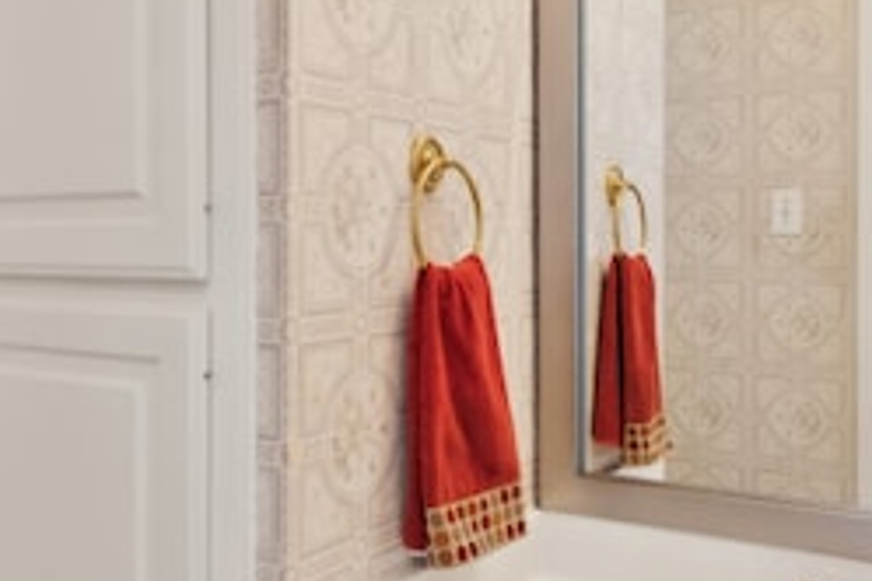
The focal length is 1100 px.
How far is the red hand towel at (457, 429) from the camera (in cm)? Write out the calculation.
Edges: (462, 255), (462, 563)
Real size ≈ 33.2 cm
Apparent size = 563 − 255 = 308 px
Depth = focal length × real size / apparent size = 1100 × 33.2 / 308 = 118.6 cm
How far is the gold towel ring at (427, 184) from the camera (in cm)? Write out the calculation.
Edges: (427, 133), (430, 264)
Real size ≈ 14.5 cm
Apparent size = √((430 − 427)² + (264 − 133)²) = 131 px
Depth = focal length × real size / apparent size = 1100 × 14.5 / 131 = 121.8 cm
